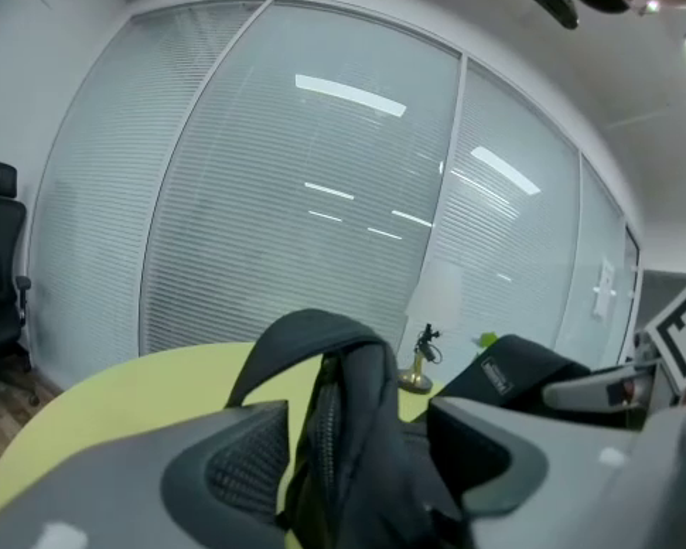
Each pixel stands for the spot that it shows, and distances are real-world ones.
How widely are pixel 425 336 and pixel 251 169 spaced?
815 mm

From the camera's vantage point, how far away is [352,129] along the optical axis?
29.87 inches

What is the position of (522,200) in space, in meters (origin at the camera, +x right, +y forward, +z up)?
(0.914, 0.875, 0.406)

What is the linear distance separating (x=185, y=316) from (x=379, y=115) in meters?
1.089

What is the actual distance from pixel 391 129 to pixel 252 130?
53.7cm

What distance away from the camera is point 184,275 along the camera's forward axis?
69.2 cm

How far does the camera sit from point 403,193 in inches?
31.21

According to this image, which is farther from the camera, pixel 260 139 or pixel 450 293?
pixel 260 139

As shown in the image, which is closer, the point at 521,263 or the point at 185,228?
the point at 185,228

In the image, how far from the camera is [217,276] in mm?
710

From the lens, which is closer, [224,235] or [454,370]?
[224,235]

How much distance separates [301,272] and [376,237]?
303 millimetres

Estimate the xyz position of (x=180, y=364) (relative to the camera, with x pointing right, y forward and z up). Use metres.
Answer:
(-0.378, 0.402, -0.198)

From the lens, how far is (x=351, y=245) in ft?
2.532

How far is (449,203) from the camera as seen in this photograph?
81.6 centimetres

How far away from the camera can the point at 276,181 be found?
2.393ft

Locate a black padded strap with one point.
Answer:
(352, 416)

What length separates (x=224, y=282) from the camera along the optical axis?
0.714 metres
